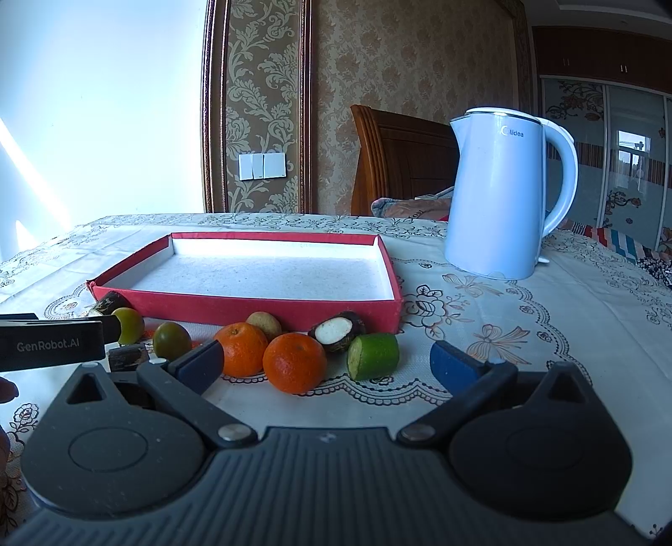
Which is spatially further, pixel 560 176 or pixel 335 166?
pixel 560 176

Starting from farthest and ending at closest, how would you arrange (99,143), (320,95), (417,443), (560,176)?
(560,176), (320,95), (99,143), (417,443)

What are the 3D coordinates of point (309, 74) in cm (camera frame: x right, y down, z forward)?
(-6.4, -70.8, 100.5)

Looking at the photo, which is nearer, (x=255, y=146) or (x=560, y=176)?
(x=255, y=146)

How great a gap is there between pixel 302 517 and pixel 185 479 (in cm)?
2.0

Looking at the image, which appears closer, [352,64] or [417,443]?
[417,443]

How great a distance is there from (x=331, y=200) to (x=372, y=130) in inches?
13.45

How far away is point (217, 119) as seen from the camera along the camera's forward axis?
878mm

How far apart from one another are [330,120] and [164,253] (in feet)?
3.220

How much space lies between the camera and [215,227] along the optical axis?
1.971 ft

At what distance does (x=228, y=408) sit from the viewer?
18.1 cm

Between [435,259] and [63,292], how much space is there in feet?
1.738

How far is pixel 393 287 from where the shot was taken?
29.5cm

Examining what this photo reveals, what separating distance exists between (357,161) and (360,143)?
84mm

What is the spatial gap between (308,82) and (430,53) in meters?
0.886

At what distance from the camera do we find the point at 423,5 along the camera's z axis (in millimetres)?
1237

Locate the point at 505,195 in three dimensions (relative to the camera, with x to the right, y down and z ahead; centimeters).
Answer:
(23.2, -9.0, 35.2)

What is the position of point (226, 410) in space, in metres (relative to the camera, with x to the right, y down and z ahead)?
(-0.065, 0.094, 0.179)

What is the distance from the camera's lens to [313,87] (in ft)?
3.441

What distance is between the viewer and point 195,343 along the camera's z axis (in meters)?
0.244

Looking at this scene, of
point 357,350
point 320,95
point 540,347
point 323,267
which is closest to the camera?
point 357,350

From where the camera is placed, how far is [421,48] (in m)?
1.326

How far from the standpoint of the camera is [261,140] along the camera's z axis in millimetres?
996
